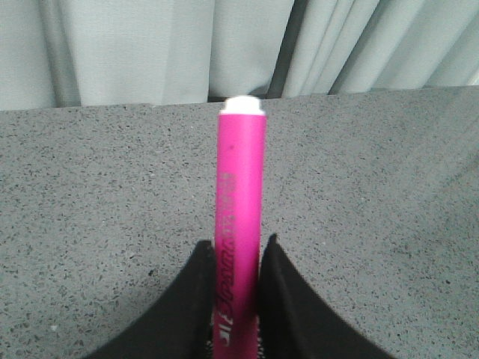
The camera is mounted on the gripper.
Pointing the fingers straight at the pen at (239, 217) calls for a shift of 0.0 cm to the right and 2.3 cm up.
